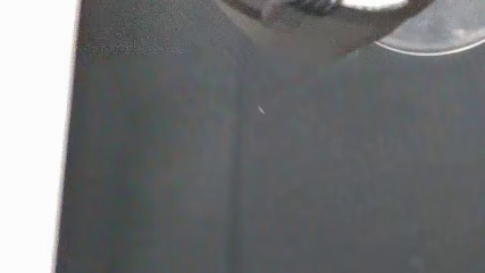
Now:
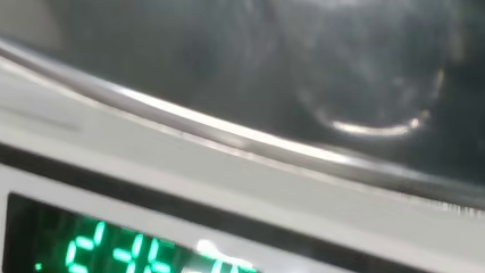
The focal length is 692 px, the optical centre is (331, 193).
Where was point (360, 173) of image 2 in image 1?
out of view
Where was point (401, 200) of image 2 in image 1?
out of view
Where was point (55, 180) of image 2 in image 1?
out of view
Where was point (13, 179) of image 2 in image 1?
out of view
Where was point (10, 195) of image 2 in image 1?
out of view
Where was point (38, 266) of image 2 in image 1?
out of view
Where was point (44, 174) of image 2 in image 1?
out of view
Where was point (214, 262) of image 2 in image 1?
out of view
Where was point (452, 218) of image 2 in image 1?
out of view
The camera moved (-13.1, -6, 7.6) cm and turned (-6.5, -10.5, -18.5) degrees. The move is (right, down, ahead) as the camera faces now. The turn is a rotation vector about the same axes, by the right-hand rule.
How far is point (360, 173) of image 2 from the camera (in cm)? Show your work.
Match in image 1: out of view, so can't triangulate
Depth by eye: about 15.3 cm
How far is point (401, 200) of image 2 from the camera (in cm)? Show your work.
Match in image 1: out of view, so can't triangulate
Depth by eye: about 16.1 cm
